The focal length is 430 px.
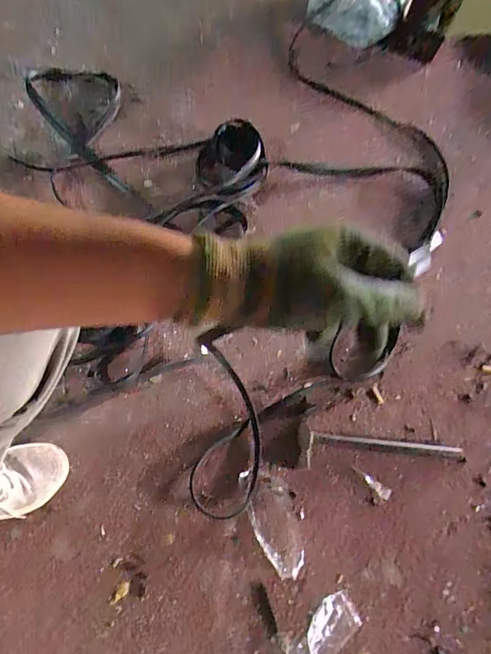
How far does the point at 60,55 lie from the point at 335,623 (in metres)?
1.388

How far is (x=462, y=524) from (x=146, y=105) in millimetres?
1117

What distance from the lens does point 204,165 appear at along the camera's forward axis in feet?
3.368

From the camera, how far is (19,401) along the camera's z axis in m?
0.335

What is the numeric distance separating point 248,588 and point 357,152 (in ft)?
3.224

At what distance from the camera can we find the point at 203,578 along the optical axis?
2.037 feet

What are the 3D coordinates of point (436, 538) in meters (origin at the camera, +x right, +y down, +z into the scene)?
(0.319, 0.365, 0.727)

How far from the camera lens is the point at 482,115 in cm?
130.4

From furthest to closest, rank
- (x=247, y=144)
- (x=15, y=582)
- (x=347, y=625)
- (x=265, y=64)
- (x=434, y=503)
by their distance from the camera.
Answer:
(x=265, y=64)
(x=247, y=144)
(x=434, y=503)
(x=347, y=625)
(x=15, y=582)

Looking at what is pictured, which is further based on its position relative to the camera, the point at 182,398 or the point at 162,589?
the point at 182,398

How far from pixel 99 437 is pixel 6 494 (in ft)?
0.563

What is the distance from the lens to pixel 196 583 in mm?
615

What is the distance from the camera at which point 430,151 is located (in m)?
1.104

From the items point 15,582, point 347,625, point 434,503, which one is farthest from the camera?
point 434,503

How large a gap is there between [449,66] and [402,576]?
125.7cm

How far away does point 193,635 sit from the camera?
22.86 inches

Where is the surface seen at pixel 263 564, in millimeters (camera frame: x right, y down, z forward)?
(28, 388, 650)

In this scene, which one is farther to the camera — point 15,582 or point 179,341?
point 179,341

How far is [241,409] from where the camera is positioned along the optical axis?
76.0cm

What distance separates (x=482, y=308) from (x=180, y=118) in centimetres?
81.8

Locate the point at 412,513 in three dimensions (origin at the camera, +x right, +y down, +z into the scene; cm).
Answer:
(28.2, 32.8, 74.0)

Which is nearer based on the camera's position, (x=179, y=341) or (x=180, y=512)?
(x=180, y=512)

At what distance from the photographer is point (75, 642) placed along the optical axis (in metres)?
0.546
